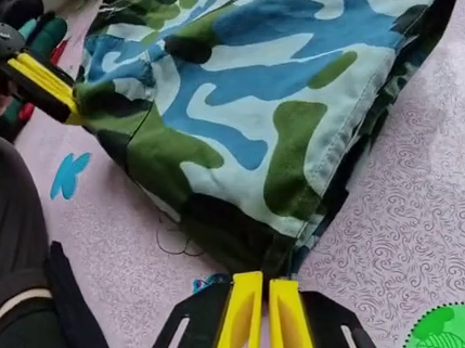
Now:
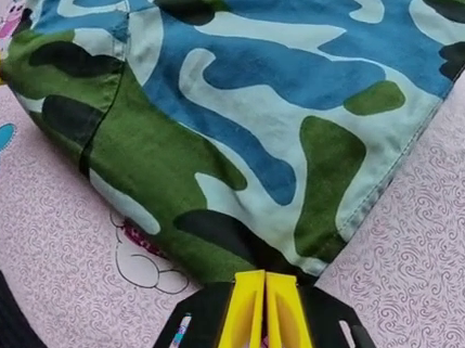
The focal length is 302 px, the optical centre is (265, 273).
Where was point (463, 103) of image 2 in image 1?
[432, 74]
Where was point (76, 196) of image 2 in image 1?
[132, 197]
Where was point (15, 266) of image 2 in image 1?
[80, 254]
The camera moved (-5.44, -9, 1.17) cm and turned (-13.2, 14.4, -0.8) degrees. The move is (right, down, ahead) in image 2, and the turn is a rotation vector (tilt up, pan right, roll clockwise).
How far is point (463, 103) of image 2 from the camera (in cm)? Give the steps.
In image 1: (432, 74)
Lens distortion: too large to triangulate
Depth by eye ≈ 18.6 cm
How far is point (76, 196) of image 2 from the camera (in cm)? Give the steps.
In image 1: (132, 197)
Lens distortion: too large to triangulate
Depth by eye ≈ 23.4 cm
